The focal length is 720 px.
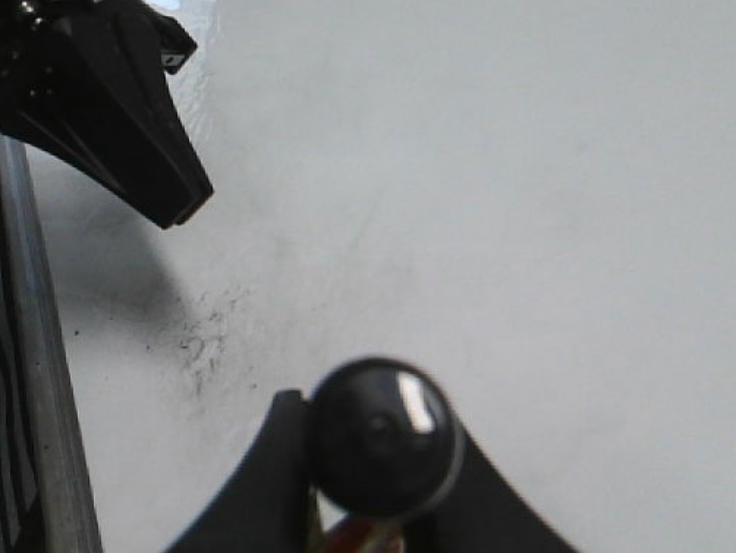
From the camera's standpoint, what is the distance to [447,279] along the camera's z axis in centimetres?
29.2

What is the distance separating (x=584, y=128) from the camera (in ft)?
1.017

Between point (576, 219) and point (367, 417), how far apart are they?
0.223 metres

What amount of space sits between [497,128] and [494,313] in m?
0.100

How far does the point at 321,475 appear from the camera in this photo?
83 millimetres

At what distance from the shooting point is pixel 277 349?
301mm

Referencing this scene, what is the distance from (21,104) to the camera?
25.1 centimetres

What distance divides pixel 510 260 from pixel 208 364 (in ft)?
0.443

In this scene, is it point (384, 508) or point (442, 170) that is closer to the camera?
point (384, 508)

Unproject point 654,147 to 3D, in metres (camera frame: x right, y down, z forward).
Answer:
(0.115, -0.052, 0.290)

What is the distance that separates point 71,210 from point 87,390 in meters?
0.136

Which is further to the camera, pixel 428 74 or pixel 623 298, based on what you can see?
pixel 428 74

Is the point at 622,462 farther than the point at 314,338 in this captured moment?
No

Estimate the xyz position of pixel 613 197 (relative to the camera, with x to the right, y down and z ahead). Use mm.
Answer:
(96, -31, 284)

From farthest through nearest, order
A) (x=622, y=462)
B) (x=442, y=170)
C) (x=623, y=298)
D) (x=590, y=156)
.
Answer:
(x=442, y=170), (x=590, y=156), (x=623, y=298), (x=622, y=462)

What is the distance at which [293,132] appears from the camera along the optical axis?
0.385 meters

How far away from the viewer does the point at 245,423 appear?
0.285 metres

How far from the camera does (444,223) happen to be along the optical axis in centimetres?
31.0

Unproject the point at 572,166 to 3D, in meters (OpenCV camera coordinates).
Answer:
(0.085, -0.046, 0.301)

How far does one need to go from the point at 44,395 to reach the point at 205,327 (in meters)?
0.078

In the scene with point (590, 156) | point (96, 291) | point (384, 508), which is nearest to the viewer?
point (384, 508)

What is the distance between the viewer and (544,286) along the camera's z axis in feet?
0.898

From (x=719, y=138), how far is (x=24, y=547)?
1.069 ft
